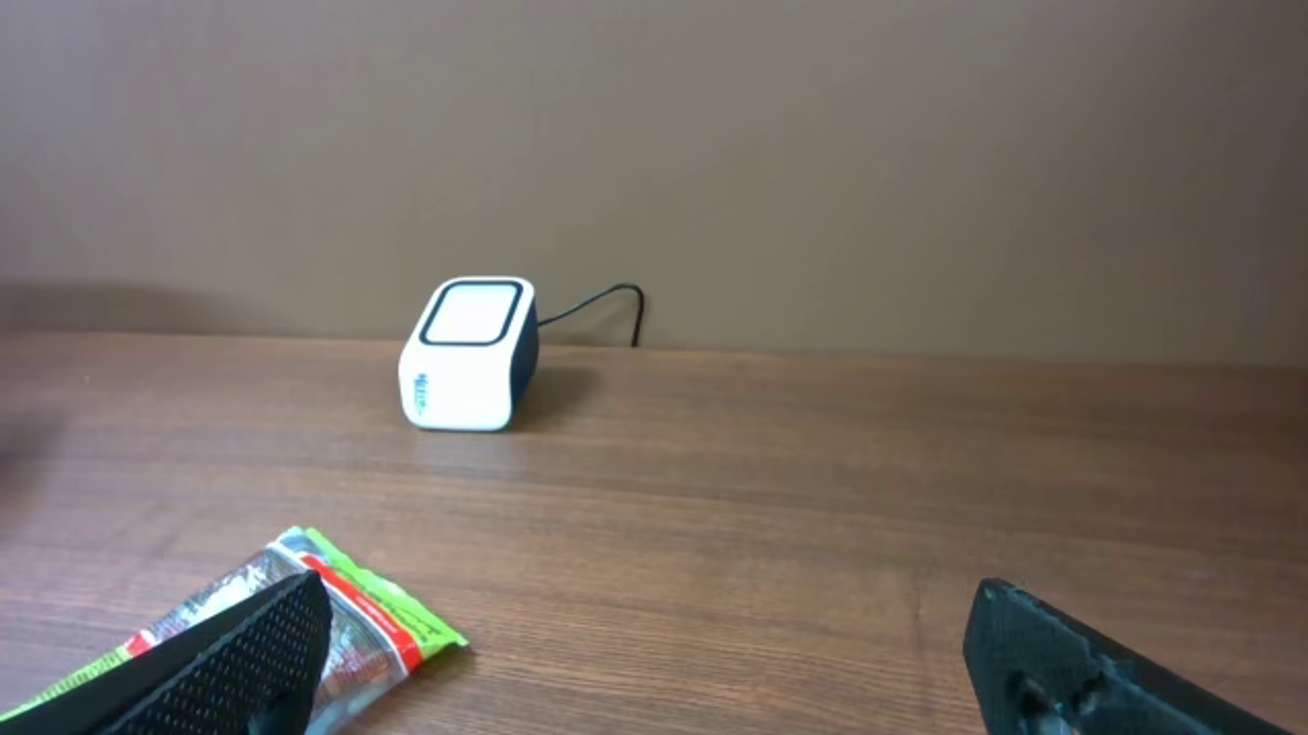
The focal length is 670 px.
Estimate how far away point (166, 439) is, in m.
0.52
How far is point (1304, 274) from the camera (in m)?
0.52
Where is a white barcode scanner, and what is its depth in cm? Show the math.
Pixel: (475, 339)
Edges: (403, 353), (536, 353)
Apparent span = 536 - 403 = 133 px
Real span ≈ 10.2 cm
Distance from the camera = focal length * real span / apparent span = 670 * 10.2 / 133 = 51.4 cm
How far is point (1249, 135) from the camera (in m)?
0.48
